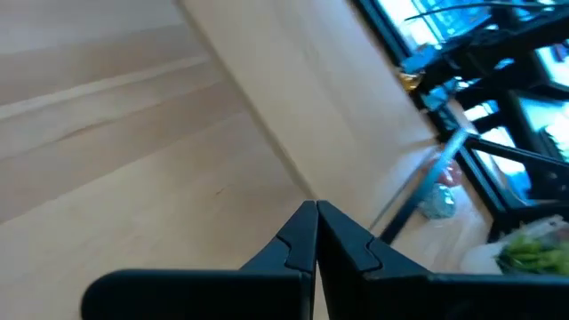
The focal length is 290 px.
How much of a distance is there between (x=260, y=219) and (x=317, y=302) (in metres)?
0.124

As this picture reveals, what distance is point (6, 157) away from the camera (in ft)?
0.791

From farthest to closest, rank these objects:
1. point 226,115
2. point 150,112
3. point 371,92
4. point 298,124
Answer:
point 226,115, point 150,112, point 371,92, point 298,124

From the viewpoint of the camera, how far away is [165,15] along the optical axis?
0.370 metres

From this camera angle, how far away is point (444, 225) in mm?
541

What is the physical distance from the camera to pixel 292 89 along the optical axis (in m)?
0.240

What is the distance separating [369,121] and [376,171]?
5.2 centimetres

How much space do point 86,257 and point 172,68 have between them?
225 mm

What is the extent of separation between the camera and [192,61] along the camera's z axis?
1.207ft

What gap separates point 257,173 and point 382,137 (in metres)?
0.161

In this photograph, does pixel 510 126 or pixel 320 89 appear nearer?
pixel 320 89

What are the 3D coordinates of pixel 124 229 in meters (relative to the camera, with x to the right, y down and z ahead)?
(-0.153, 0.063, 0.269)

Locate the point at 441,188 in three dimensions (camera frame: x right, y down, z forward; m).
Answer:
(0.272, 0.044, 0.505)

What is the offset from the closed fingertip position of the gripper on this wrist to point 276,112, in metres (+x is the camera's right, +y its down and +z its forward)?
(-0.019, -0.058, 0.113)

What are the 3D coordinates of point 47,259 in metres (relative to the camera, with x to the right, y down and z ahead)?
(-0.197, 0.079, 0.234)

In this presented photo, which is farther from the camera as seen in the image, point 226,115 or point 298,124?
point 226,115

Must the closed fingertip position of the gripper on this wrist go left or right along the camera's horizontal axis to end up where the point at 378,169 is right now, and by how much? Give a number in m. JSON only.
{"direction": "right", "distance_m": 0.073}

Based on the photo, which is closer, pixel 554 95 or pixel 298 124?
pixel 298 124

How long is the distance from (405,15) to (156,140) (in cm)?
72.2

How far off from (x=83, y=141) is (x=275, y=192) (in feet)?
0.699

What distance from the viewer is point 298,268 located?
5.9 centimetres

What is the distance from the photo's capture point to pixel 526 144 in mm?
806

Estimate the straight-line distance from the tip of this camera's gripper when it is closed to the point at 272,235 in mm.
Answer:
250

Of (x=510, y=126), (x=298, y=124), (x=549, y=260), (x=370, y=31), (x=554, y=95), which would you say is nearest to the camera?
(x=298, y=124)

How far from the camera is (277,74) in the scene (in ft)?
0.777

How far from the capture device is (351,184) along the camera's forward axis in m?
0.240

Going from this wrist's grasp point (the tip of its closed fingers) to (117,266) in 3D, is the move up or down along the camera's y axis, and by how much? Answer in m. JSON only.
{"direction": "down", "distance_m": 0.074}
